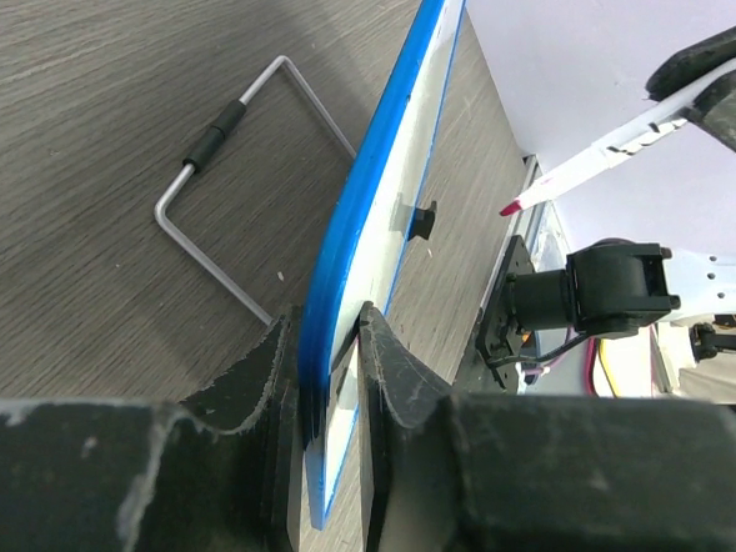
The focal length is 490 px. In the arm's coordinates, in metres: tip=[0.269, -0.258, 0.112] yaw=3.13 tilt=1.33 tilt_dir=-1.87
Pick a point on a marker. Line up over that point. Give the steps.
Marker: at (614, 145)
Going straight down, the gripper lands at: (155, 347)
Gap right in the picture ≈ 0.047 m
Gap up in the picture ≈ 0.052 m
Picture right, in the arm's axes = (cos(yaw), sin(yaw)) = (cos(3.13), sin(3.13)) = (-1.000, 0.012)
Picture up, in the arm's axes = (-sin(yaw), cos(yaw)) = (-0.012, -1.000)
Move = gap right × picture right + gap up × picture up = 0.047 × (-1.000, 0.012) + 0.052 × (-0.012, -1.000) = (-0.048, -0.051) m
New position = tip + move = (0.269, -0.258) + (-0.048, -0.051) = (0.221, -0.309) m
Distance to move = √((-0.048)² + (-0.051)²) = 0.070 m
Lined up before moving (within 0.02 m)? 0.070 ≥ 0.02, so no
